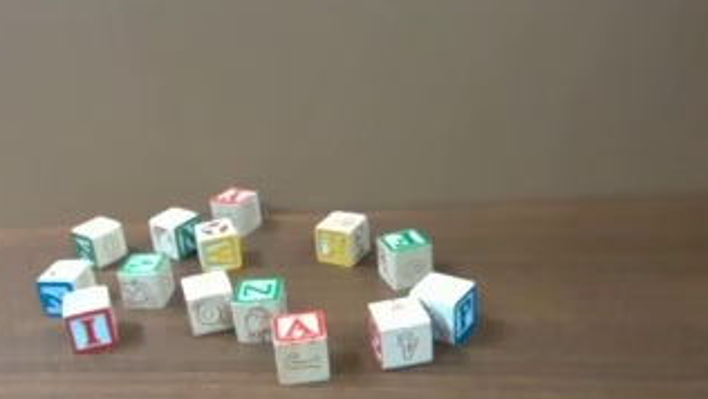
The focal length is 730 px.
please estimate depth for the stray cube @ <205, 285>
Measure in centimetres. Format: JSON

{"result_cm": 48.0}

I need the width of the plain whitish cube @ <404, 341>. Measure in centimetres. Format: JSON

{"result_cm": 3.4}

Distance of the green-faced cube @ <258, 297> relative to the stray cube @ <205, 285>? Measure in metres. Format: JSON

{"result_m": 0.042}

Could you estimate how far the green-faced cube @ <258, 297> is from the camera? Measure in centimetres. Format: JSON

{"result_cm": 45.9}

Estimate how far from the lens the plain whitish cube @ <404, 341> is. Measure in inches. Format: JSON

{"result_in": 16.4}

